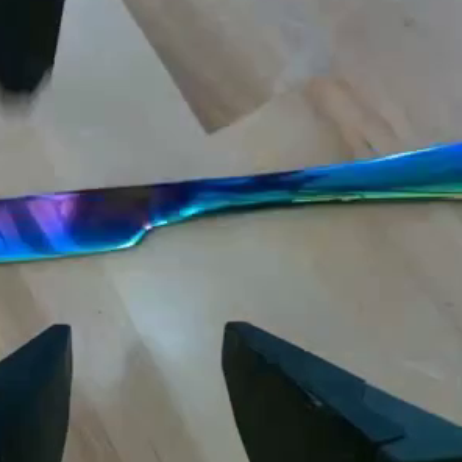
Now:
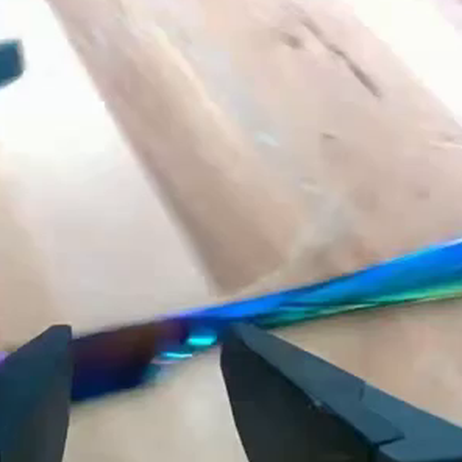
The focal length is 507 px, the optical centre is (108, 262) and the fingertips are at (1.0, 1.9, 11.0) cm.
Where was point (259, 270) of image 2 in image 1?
[244, 109]
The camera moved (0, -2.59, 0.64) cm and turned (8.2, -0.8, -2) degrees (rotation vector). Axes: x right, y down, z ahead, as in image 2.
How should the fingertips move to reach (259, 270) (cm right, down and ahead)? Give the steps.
Same point in image 1: (244, 109)
Lens distortion: small
Without the rotation = (244, 109) rotated by (-8.2, 0.8, 2) degrees = (251, 190)
Disparity in y = 190 - 270 = -80 px
Pixels from centre = 190 - 262 = -72 px
Depth = (focal length · move down - pixels from centre · move ahead) / disparity = (507 · (-2.59) - (-72) · 0.64) / (-80) = (-1313.13 - (-46.08)) / (-80) = -1267.05 / (-80) = 15.8 cm
Right of the camera = (x - centre x) · depth / focal length = (259 - 108) · 15.8 / 507 = 4.7 cm
Down from the camera = (y - centre y) · depth / focal length = (270 - 262) · 15.8 / 507 = 0.2 cm
Offset = (right, down, depth) - fingertips = (4.7, 0.2, 15.8) - (1.0, 1.9, 11.0) = (3.7, -1.7, 4.8) cm
Is that point where the fingertips would close? no
